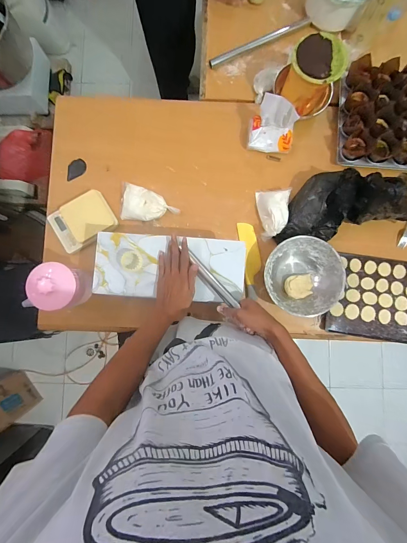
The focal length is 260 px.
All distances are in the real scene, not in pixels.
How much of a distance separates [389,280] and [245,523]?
817 mm

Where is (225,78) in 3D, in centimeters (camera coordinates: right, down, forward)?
(7.0, -61.4, 84.0)

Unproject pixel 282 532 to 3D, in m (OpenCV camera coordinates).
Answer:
(0.057, 0.189, 0.190)

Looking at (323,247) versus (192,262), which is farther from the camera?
(323,247)

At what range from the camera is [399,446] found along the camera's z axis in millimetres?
1543

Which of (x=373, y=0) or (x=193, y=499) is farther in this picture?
(x=373, y=0)

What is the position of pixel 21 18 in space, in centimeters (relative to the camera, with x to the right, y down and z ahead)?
(-87.3, -121.0, 126.3)

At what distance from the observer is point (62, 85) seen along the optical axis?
61.31 inches

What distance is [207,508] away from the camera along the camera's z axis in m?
0.203

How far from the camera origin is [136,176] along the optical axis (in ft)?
2.749

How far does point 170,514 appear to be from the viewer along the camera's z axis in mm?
196

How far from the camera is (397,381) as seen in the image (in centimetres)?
153.1

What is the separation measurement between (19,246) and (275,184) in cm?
118.6

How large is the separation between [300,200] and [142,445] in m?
0.715

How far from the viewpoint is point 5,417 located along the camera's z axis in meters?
1.190

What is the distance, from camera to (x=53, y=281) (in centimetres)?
63.6

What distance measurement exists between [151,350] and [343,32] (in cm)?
110.3

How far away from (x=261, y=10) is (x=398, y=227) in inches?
31.61

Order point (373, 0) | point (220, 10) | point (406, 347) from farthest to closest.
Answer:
1. point (406, 347)
2. point (220, 10)
3. point (373, 0)

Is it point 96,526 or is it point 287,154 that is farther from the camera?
point 287,154

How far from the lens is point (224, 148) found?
0.833m

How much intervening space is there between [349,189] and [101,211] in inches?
27.27

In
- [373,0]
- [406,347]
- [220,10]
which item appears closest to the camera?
[373,0]
